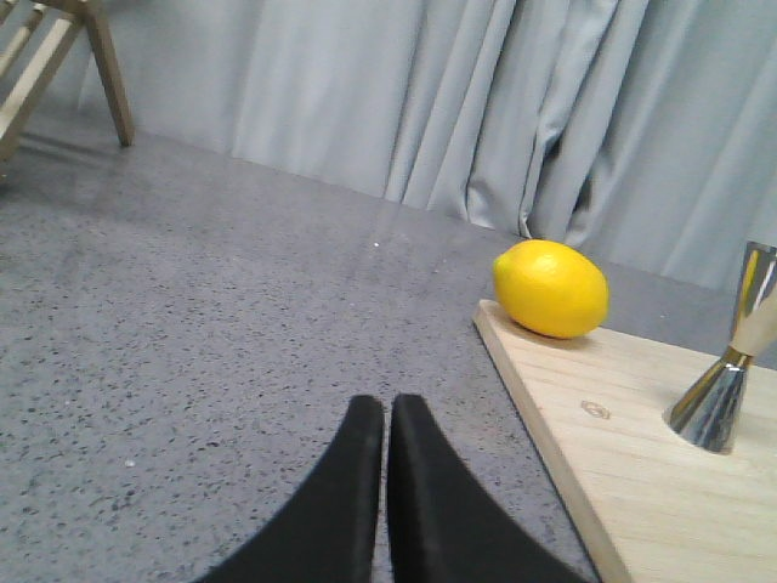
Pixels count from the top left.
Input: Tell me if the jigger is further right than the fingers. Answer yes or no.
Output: Yes
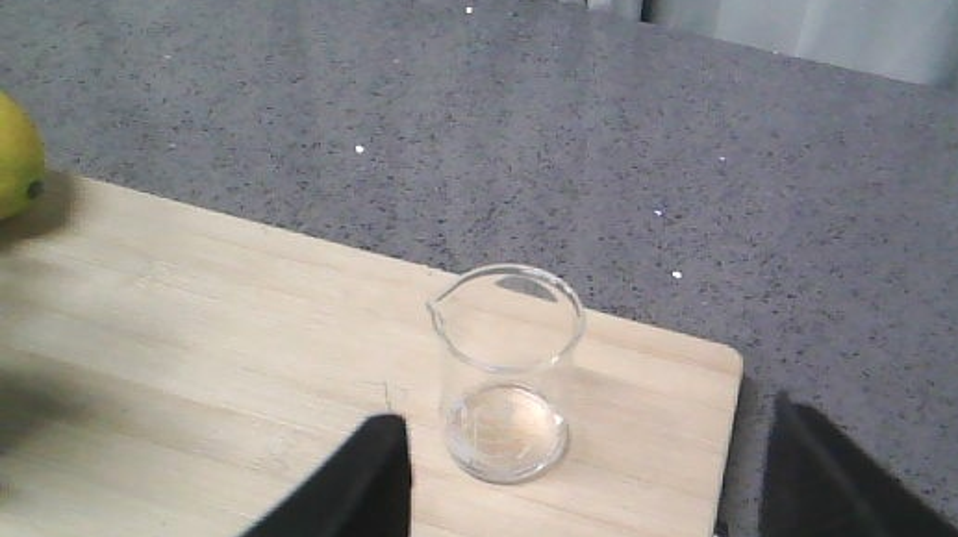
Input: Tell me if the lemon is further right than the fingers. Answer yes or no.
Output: No
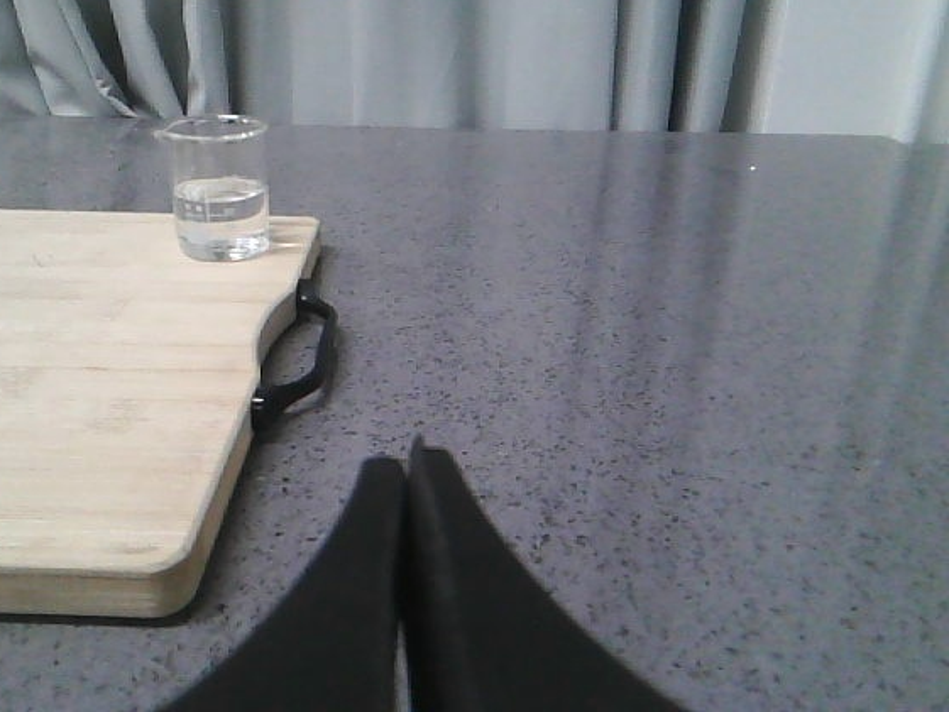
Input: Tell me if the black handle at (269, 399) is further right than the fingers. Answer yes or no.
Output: No
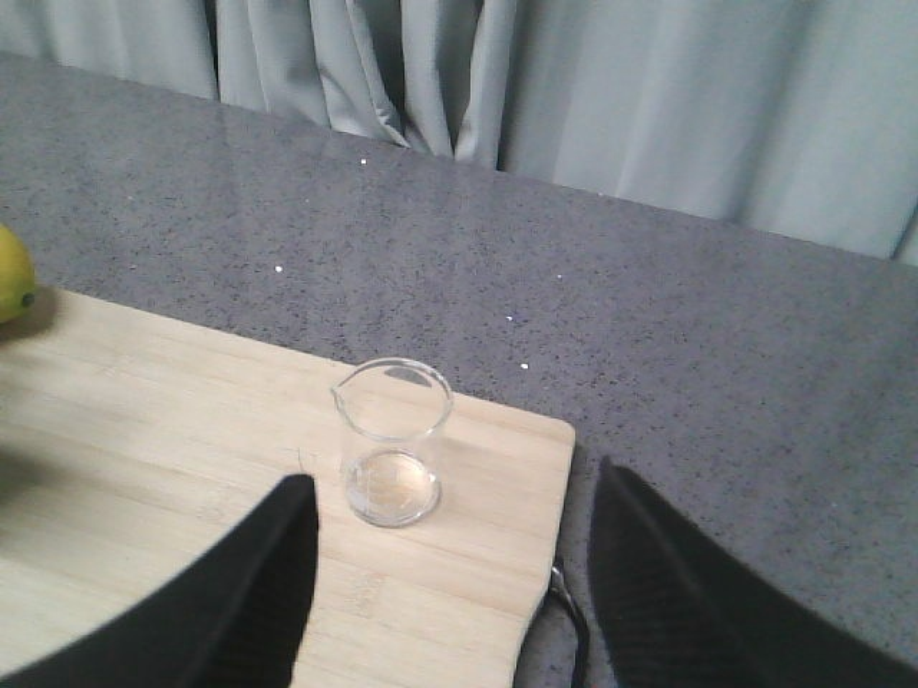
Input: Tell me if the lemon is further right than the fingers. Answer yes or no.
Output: No
